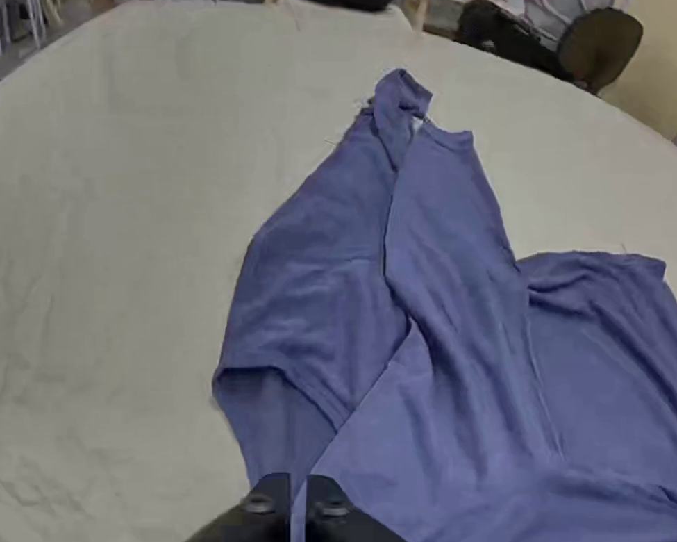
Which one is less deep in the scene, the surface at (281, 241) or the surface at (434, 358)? The surface at (434, 358) is in front.
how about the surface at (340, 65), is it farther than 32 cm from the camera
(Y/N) Y
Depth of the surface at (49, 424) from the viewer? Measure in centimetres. That's 20.2 cm.
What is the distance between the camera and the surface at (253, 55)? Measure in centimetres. I'd say 60.8 cm.
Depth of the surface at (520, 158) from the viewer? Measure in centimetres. It's 54.6 cm away.
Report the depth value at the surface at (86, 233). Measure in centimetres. It's roughly 30.6 cm from the lens.
